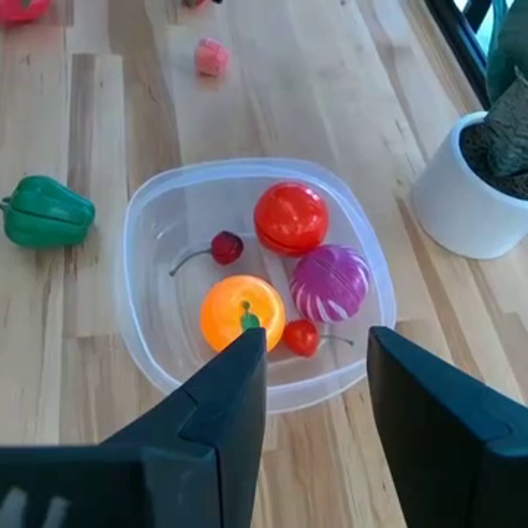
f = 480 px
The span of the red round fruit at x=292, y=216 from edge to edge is 5.1 cm.
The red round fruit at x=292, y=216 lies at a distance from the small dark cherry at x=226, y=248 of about 5.5 cm.
